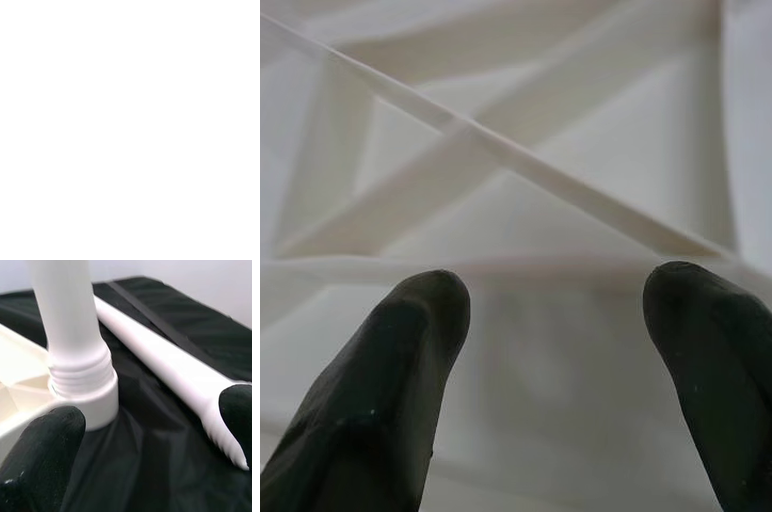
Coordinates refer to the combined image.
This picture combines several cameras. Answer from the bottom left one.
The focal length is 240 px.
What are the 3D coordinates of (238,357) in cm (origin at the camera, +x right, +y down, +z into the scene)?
(12.5, -3.2, 25.7)

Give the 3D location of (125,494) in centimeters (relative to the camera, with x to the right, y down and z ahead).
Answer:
(0.0, 6.1, 13.3)

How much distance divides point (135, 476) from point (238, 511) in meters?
0.058

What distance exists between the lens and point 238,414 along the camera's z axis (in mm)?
85

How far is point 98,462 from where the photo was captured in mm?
152

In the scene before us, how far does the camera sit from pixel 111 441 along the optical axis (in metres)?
0.167

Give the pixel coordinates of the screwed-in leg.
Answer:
(64,334)

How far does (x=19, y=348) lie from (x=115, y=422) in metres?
0.140

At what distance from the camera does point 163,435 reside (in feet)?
0.546

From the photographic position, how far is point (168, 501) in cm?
12.9

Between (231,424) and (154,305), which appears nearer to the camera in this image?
(231,424)

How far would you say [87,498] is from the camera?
131mm

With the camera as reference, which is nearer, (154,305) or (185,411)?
(185,411)

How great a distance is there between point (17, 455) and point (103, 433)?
0.110 metres

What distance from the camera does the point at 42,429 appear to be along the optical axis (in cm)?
7.5

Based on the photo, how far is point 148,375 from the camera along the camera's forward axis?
0.228 meters

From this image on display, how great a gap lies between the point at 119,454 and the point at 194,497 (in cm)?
5.3
